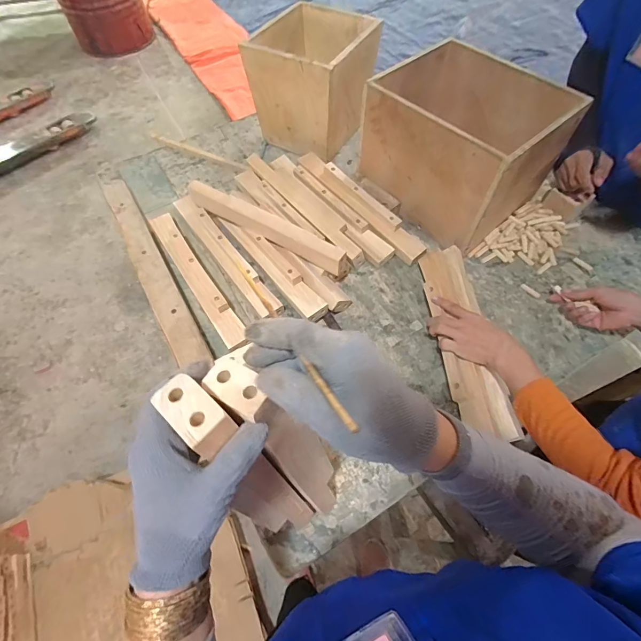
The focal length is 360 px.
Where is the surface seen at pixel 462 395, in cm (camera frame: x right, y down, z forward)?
(22.6, 11.9, 57.3)

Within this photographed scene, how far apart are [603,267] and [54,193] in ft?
8.475

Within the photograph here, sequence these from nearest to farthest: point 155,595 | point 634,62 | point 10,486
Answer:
point 155,595 → point 634,62 → point 10,486

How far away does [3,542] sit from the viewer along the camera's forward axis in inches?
42.95

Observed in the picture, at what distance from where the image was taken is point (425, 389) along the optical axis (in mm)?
631

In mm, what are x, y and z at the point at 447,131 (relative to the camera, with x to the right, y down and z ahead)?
(211, -313, 598)

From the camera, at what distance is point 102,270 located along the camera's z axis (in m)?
1.809

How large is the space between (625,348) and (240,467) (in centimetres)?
191.4

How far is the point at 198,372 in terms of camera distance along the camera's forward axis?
0.256 metres

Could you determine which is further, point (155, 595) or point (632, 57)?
point (632, 57)

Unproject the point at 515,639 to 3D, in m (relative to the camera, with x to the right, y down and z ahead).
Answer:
(0.104, 0.171, 0.193)

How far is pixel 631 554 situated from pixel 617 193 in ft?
2.629

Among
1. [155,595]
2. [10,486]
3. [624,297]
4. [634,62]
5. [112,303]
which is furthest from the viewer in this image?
[112,303]

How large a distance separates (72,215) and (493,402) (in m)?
2.305

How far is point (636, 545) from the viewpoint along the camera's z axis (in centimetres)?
26.4

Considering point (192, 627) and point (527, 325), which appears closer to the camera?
point (192, 627)

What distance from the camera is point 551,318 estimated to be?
2.276ft

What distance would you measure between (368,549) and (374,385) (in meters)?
1.224

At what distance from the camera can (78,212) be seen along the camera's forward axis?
2.015 metres

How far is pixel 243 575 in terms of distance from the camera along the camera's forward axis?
1.058m

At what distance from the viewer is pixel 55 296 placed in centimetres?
172.7

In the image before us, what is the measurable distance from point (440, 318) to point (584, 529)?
0.389 metres

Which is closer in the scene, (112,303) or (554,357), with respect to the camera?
(554,357)
